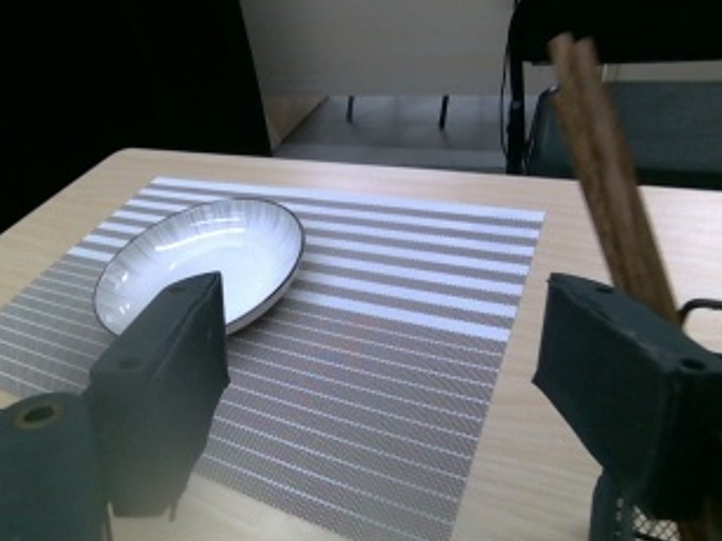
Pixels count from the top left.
For this image, determine the depth of the surface at [229, 132].
The surface at [229, 132] sits about 1.597 meters away.
What's the spatial distance between the surface at [177, 210] and the surface at [393, 476]?
About 0.388 meters.
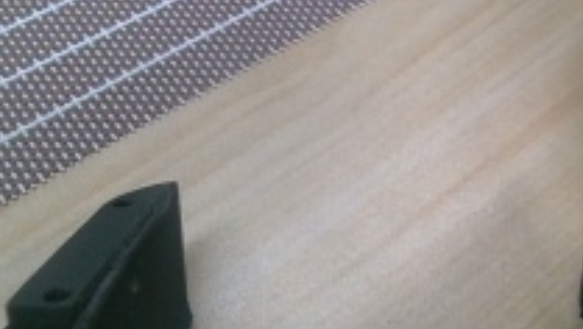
For this image, determine the depth of the surface at [514, 4].
The surface at [514, 4] sits about 0.145 meters away.
What's the spatial distance between the surface at [514, 4] and the surface at [545, 129]?
About 0.036 meters.
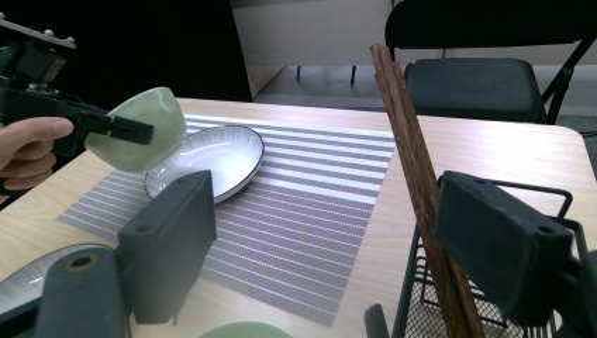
For this image, determine the depth of the surface at [352, 142].
The surface at [352, 142] sits about 0.466 meters away.
What's the spatial distance between the surface at [532, 231] and the surface at [244, 38]?
About 1.965 meters.
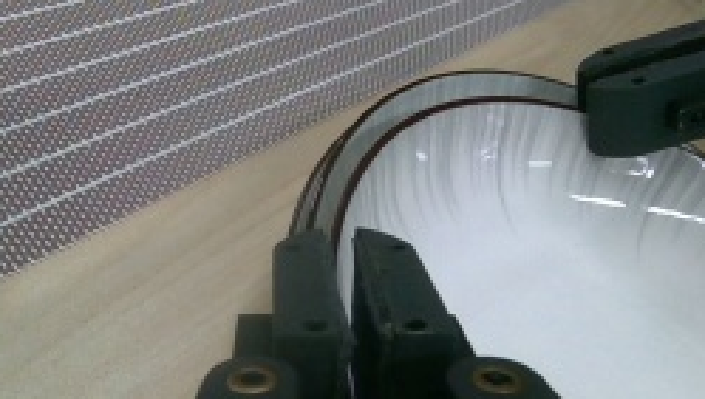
For this image, determine the depth of the surface at [661, 239].
The surface at [661, 239] sits about 0.204 meters away.
What's the spatial distance between the surface at [349, 91] and the surface at [270, 207]?
About 0.065 meters.
